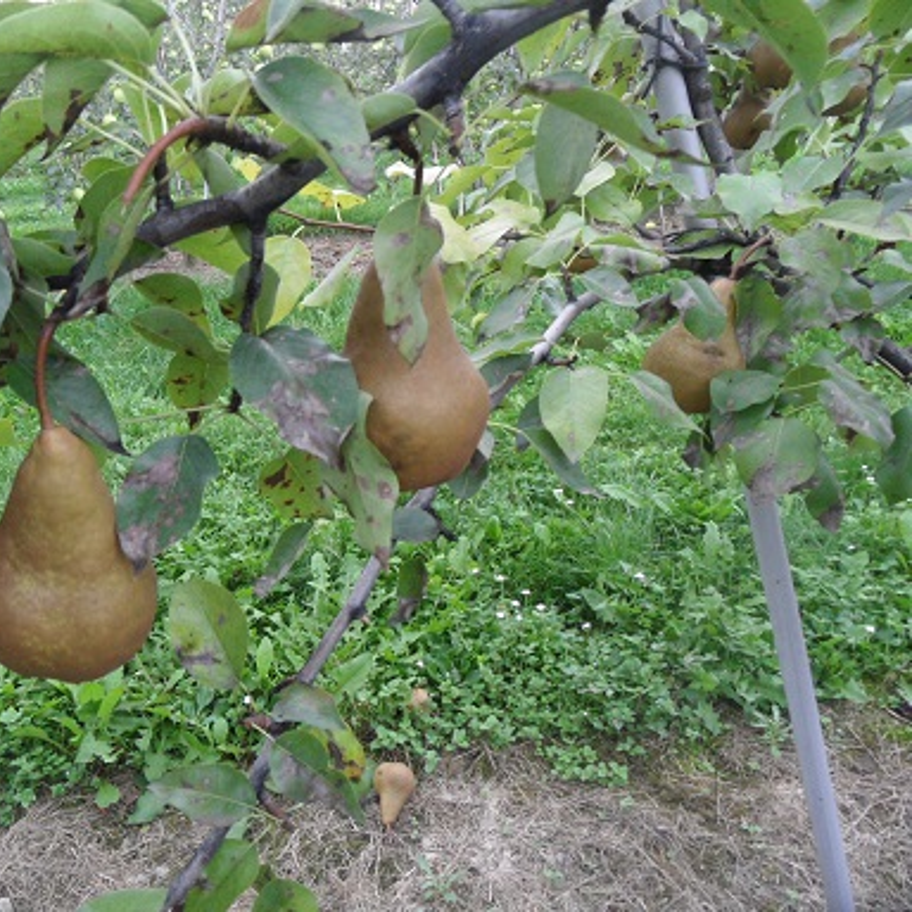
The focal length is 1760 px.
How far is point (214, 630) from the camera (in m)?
0.81
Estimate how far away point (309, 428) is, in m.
0.64
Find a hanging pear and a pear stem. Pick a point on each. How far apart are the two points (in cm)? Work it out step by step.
Hanging pear: pixel (58, 566), depth ≈ 67.2 cm
Pear stem: pixel (43, 371), depth ≈ 65.5 cm
Difference across the image ≈ 7.4 cm
Depth difference = 67.2 - 65.5 = 1.7 cm
Straight-line distance = √(difference across the image² + depth difference²) = √(7.4² + 1.7²) = 7.6 cm
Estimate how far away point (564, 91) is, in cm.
59.9
